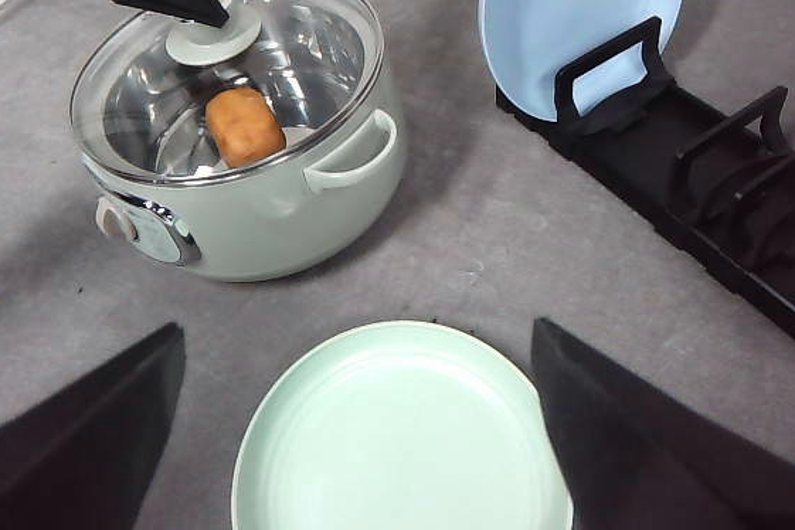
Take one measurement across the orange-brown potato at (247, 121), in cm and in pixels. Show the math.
Real size ≈ 4.9 cm
Edges: (214, 138), (270, 111)
Size in the image = √((270 − 214)² + (138 − 111)²) = 62 px
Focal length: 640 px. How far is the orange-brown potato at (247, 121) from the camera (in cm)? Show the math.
Depth = focal length × real size ÷ size in the image = 640 × 4.9 ÷ 62 = 50.6 cm
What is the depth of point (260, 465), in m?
0.405
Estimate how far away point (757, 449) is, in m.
0.080
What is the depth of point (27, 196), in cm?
63.0
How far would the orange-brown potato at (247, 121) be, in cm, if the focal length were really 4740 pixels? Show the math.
Depth = focal length × real size ÷ size in the image = 4740 × 4.9 ÷ 62 = 374.6 cm
